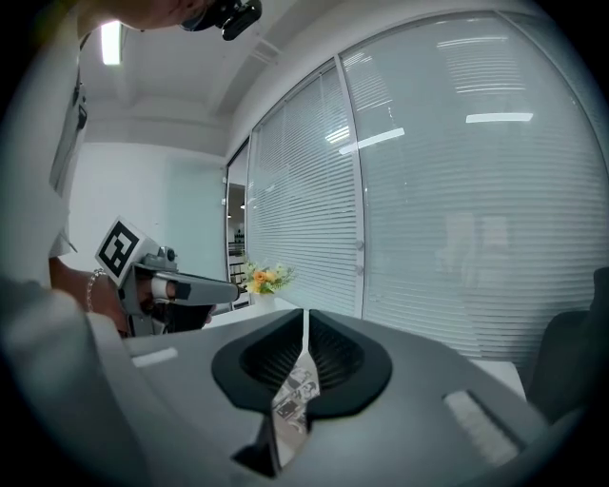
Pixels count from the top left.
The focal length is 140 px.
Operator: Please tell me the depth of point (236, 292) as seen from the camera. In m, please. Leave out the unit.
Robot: 0.157
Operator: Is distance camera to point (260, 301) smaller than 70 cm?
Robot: yep
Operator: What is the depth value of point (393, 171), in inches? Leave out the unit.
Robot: 17.4
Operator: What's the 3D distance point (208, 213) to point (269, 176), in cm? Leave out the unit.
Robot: 142.2
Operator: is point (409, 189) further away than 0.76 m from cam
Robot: nope
